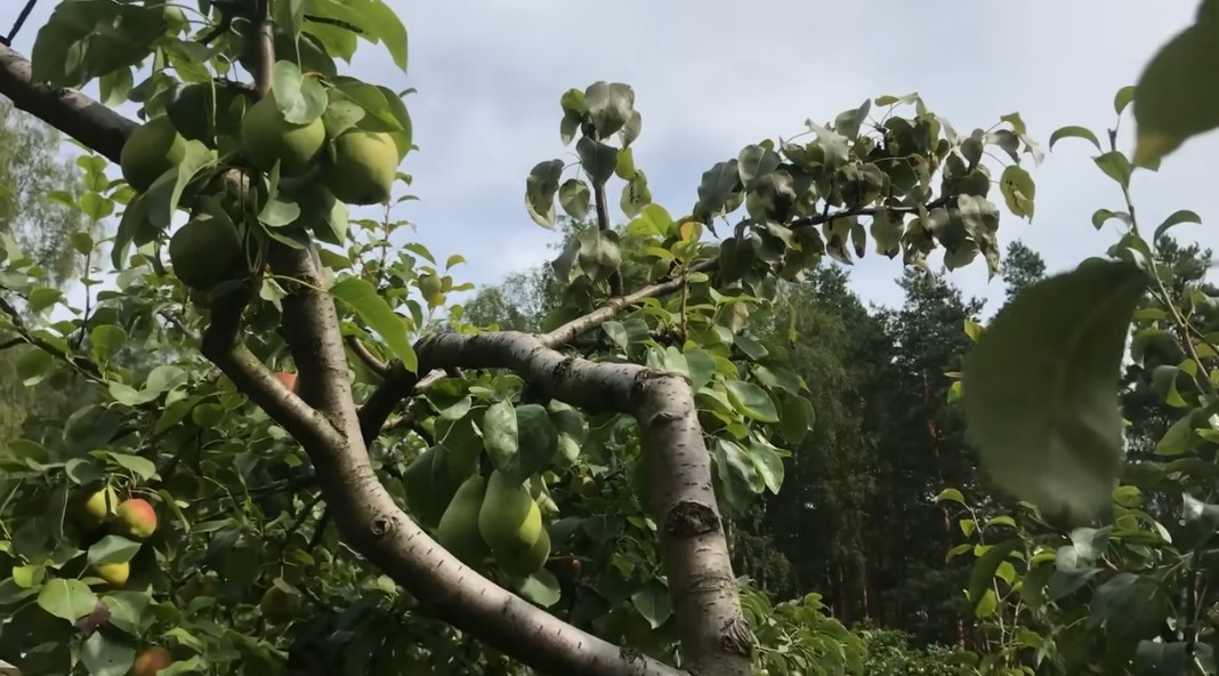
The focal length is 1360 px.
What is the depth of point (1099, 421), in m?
0.46
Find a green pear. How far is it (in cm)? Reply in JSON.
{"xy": [465, 522], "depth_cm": 123.2}
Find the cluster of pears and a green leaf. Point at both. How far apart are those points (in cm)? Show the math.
Cluster of pears: pixel (261, 152), depth: about 105.4 cm
Green leaf: pixel (1055, 388), depth: about 46.2 cm
Offset across the image: about 44.9 cm
Depth offset = 105.4 - 46.2 = 59.2 cm
Straight-line distance = sqrt(offset across the image^2 + depth offset^2) = sqrt(44.9^2 + 59.2^2) = 74.3 cm
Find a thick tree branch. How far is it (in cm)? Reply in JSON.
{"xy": [664, 466], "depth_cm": 106.1}
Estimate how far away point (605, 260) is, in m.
1.57
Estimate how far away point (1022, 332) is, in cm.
46.2
